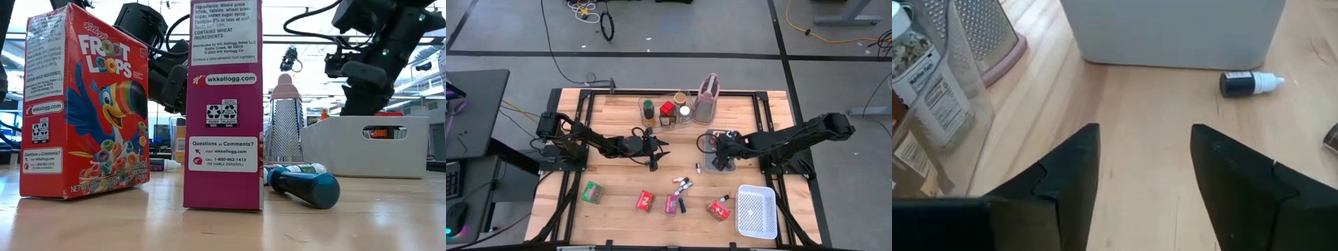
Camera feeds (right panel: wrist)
Tell me the actual length of the small dark bottle at pixel (1249, 84). [cm] Answer: approx. 5.1 centimeters
Edge to edge, how wide is the small dark bottle at pixel (1249, 84), in cm? Answer: approx. 1.9 centimeters
What's the depth of the small dark bottle at pixel (1249, 84) in this frame, in cm? Answer: approx. 24.0 centimeters
